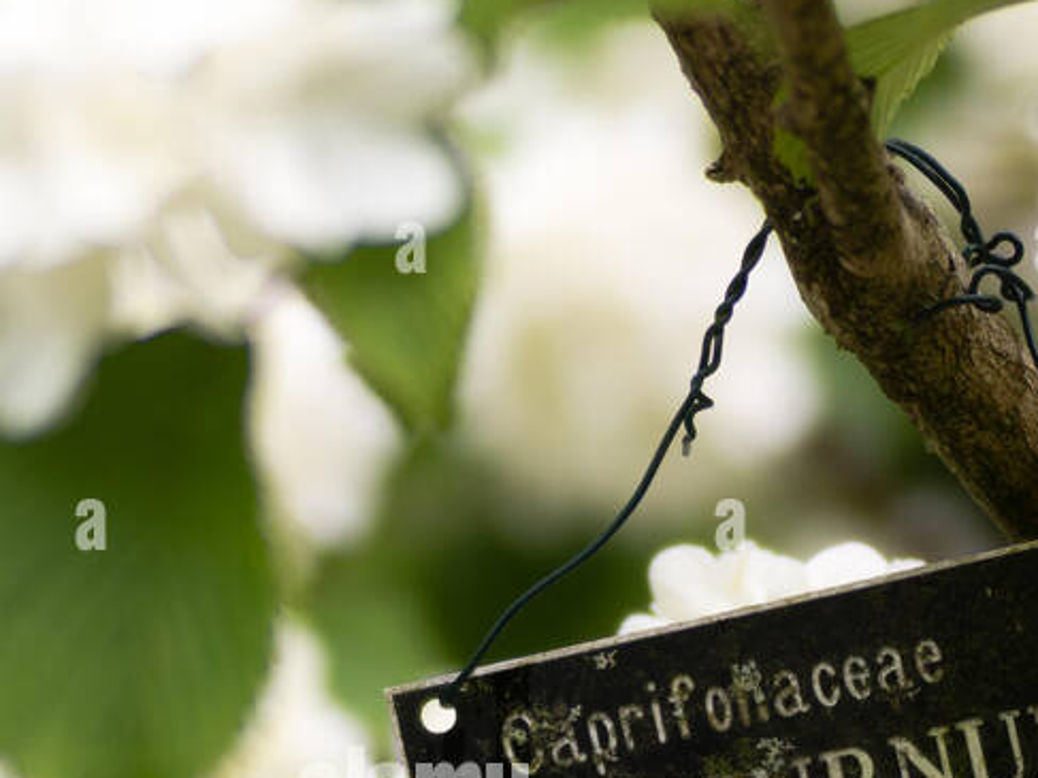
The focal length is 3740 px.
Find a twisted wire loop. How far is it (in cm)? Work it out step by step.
Location: (979, 290)
Edge pixels: (425, 706), (1024, 252)
Size in pixels = sqrt((1024 - 425)^2 + (706 - 252)^2) = 752 px
Real size ≈ 8.2 cm
Depth = focal length * real size / size in pixels = 3740 * 8.2 / 752 = 40.8 cm
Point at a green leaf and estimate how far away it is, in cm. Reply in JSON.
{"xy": [111, 587], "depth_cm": 41.7}
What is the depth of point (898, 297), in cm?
38.2
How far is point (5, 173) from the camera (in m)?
0.333
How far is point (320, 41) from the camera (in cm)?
33.4
